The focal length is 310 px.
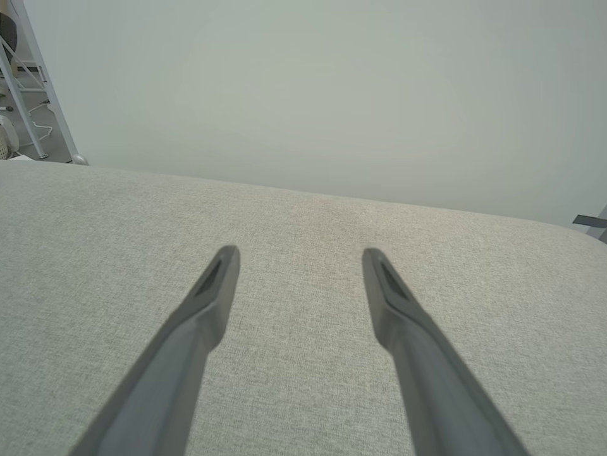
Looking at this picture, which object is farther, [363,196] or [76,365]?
[363,196]

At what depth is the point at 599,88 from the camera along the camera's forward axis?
435mm

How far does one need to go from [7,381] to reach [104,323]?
0.221ft

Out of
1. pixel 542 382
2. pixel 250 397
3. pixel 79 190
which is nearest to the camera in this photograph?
pixel 250 397

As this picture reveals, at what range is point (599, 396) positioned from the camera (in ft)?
0.741

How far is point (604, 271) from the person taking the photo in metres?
0.343

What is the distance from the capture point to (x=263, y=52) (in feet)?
1.632

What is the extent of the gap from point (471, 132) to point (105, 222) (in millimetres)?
535

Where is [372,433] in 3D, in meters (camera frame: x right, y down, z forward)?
(0.043, 0.127, 0.193)

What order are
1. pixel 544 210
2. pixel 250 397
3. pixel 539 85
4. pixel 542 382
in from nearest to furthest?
1. pixel 250 397
2. pixel 542 382
3. pixel 539 85
4. pixel 544 210

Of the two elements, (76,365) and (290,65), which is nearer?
(76,365)

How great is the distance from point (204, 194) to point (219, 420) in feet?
0.888

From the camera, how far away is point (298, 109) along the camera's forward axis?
54.0cm

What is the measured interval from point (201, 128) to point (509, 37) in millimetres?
518

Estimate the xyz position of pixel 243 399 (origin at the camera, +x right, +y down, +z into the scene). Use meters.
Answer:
(-0.039, 0.111, 0.199)

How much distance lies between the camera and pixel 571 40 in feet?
1.343

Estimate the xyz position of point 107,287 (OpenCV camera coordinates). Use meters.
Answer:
(-0.169, 0.051, 0.258)

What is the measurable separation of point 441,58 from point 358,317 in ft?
1.327

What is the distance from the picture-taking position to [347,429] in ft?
0.632

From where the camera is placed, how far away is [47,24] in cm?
54.6

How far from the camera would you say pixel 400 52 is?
0.459 meters

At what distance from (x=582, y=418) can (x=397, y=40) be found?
47.1cm
